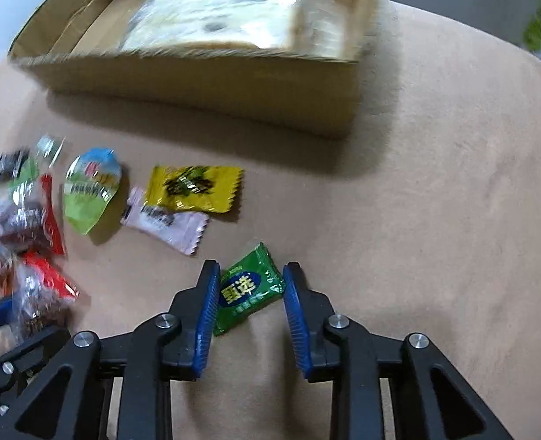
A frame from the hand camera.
### How far away does the small green candy at (249, 295) sit from the point where this was shot? Roughly is fine.
12 centimetres

### Would you say the spot at (268, 393) lies more than 16 centimetres from where the camera is?
no

### Roughly how far is the spot at (248, 70) from the small green candy at (249, 295) in the actual scene? Roughly is fine.
9 centimetres

